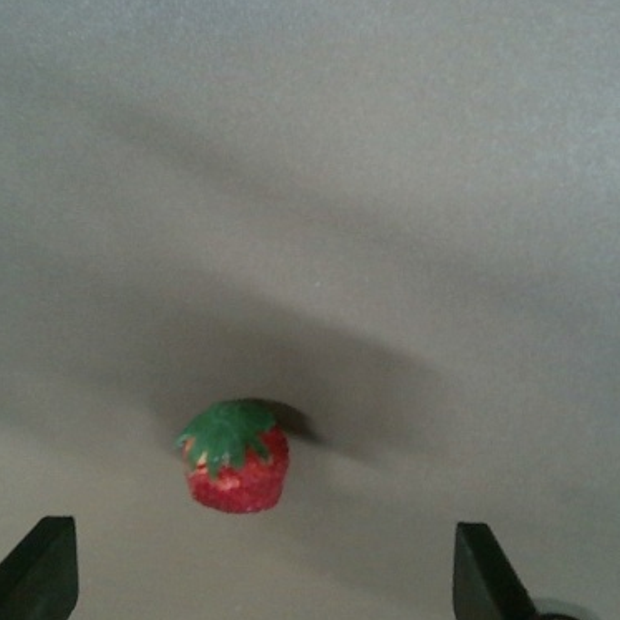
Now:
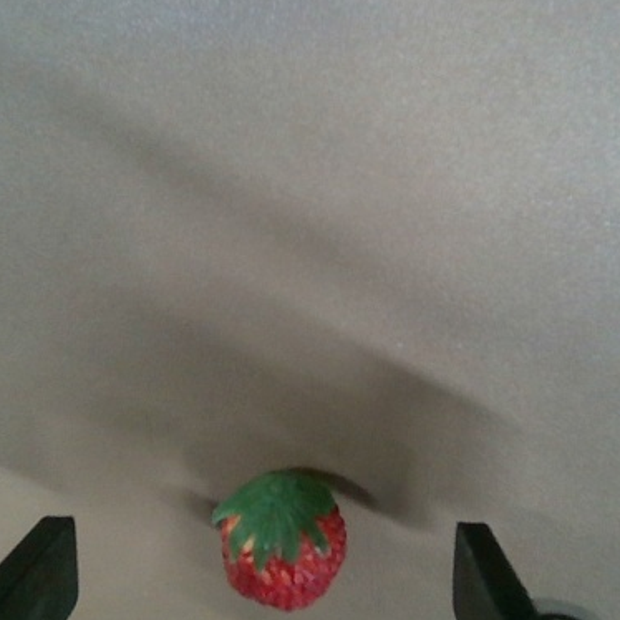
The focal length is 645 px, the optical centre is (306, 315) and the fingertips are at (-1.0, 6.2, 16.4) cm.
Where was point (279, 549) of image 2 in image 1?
[227, 459]
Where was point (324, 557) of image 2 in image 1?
[266, 465]
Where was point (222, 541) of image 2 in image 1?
[184, 463]
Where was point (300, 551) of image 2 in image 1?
[245, 460]
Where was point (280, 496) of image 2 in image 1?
[227, 418]
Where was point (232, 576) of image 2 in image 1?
[192, 488]
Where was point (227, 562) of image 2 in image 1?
[188, 478]
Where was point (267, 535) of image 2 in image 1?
[217, 449]
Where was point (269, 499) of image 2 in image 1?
[218, 421]
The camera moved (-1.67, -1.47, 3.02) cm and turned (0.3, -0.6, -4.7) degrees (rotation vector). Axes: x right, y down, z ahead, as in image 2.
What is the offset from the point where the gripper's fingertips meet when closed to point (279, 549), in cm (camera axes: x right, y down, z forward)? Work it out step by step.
In image 1: (227, 459)
Lens distortion: small
Without the rotation = (227, 459) rotated by (-0.3, 0.6, 4.7) degrees = (222, 456)
Shift in y = 456 - 549 = -93 px
Pixels from centre = 456 - 315 = 141 px
Depth = (focal length * move down - pixels from centre * move ahead) / shift = (645 * (-1.47) - 141 * 3.02) / (-93) = (-948.15 - 425.82) / (-93) = -1373.97 / (-93) = 14.8 cm
Right of the camera = (x - centre x) * depth / focal length = (279 - 306) * 14.8 / 645 = -0.6 cm
Down from the camera = (y - centre y) * depth / focal length = (549 - 315) * 14.8 / 645 = 5.4 cm
From the fingertips = (right, down, depth) - fingertips = (-0.6, 5.4, 14.8) - (-1.0, 6.2, 16.4) = (0.4, -0.8, -1.6) cm
Between the fingers? yes
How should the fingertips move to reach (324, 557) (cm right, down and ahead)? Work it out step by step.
In image 1: (266, 465)
Lens distortion: small
Without the rotation = (266, 465) rotated by (-0.3, 0.6, 4.7) degrees = (260, 465)
Shift in y = 465 - 557 = -92 px
Pixels from centre = 465 - 315 = 150 px
Depth = (focal length * move down - pixels from centre * move ahead) / shift = (645 * (-1.47) - 150 * 3.02) / (-92) = (-948.15 - 453) / (-92) = -1401.15 / (-92) = 15.2 cm
Right of the camera = (x - centre x) * depth / focal length = (324 - 306) * 15.2 / 645 = 0.4 cm
Down from the camera = (y - centre y) * depth / focal length = (557 - 315) * 15.2 / 645 = 5.7 cm
From the fingertips = (right, down, depth) - fingertips = (0.4, 5.7, 15.2) - (-1.0, 6.2, 16.4) = (1.4, -0.5, -1.2) cm
Between the fingers? yes
